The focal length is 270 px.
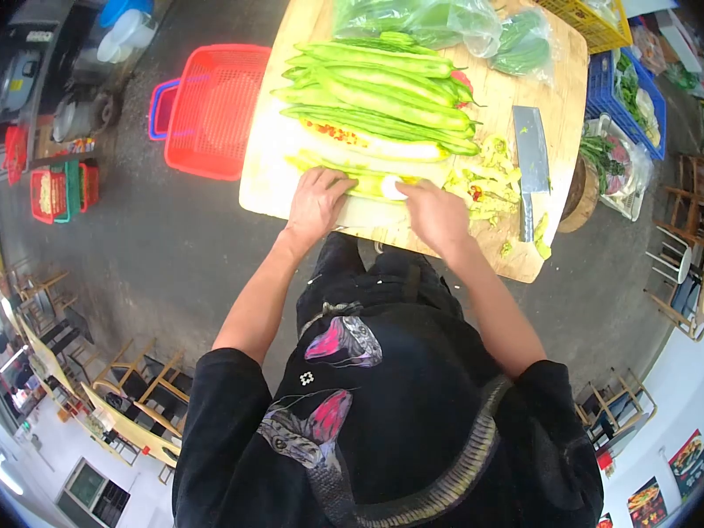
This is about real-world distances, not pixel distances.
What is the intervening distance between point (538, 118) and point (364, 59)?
16.73 inches

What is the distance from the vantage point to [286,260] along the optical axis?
422mm

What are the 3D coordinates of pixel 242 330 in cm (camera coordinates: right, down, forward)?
(-14.4, 8.8, 32.9)

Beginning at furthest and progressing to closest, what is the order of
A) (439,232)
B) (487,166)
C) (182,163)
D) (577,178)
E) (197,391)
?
(577,178)
(182,163)
(487,166)
(439,232)
(197,391)

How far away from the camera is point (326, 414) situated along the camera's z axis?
257mm

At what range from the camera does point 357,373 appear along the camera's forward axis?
1.083 ft

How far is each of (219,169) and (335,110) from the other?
51.2 centimetres

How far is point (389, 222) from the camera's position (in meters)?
0.579

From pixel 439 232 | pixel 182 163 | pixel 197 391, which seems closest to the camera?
pixel 197 391

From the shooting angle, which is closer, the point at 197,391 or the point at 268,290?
the point at 197,391

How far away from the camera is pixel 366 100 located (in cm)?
41.0

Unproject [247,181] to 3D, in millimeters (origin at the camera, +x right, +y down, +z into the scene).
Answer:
(-235, -186, 558)

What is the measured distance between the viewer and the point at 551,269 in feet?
4.612

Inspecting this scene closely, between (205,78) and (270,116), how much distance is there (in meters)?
0.498

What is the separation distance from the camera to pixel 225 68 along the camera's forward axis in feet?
2.207

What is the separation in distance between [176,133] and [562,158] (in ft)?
3.820

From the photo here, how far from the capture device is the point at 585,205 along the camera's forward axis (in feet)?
2.664

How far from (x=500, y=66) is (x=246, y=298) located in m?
0.667

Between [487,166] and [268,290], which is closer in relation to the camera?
[268,290]

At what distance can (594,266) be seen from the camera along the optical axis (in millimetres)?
1411

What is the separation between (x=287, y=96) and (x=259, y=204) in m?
0.255

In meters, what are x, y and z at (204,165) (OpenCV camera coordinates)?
(-0.482, -0.322, 0.746)
